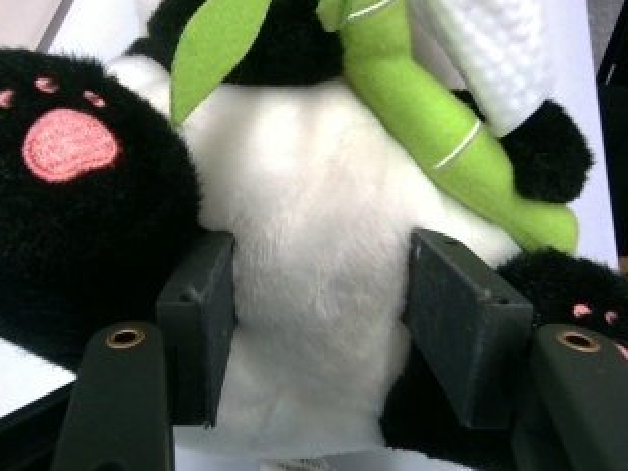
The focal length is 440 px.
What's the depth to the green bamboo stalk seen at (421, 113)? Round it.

4 inches.

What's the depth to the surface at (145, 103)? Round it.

3 inches.

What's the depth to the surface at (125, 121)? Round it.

3 inches.

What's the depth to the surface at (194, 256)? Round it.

3 inches.

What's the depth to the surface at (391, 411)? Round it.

4 inches.

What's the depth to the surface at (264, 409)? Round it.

4 inches.

